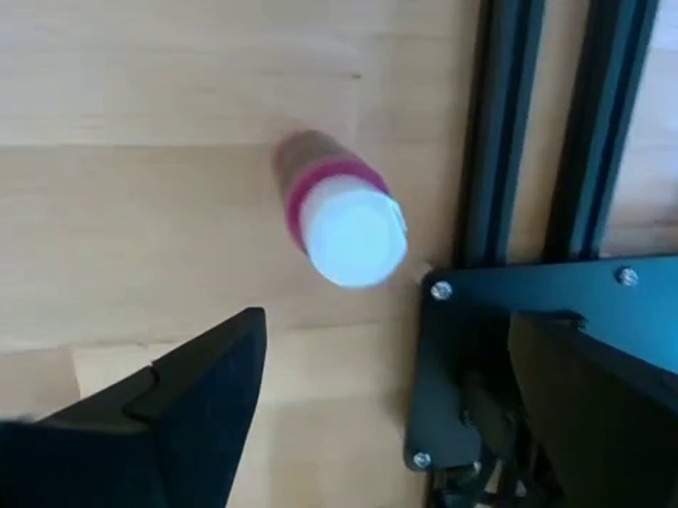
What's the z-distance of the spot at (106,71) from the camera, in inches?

7.2 inches

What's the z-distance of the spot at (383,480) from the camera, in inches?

11.6 inches

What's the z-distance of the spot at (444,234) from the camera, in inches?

9.4 inches

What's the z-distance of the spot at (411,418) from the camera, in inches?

9.7 inches

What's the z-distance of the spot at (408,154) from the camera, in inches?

8.6 inches

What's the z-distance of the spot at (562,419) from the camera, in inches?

3.3 inches

